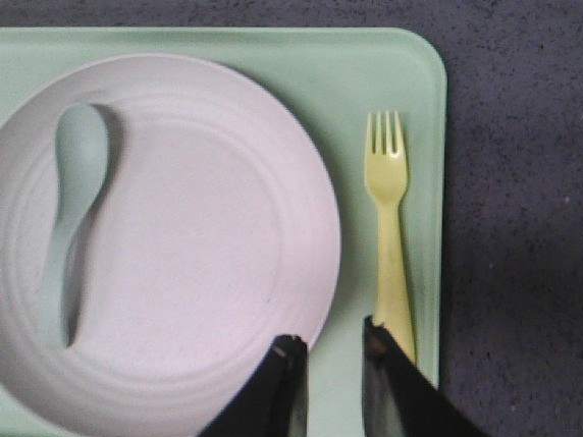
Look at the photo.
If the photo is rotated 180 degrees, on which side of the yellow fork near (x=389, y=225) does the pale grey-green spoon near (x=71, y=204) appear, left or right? Right
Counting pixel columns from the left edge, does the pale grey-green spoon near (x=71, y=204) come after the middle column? No
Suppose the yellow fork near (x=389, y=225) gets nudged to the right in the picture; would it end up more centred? No
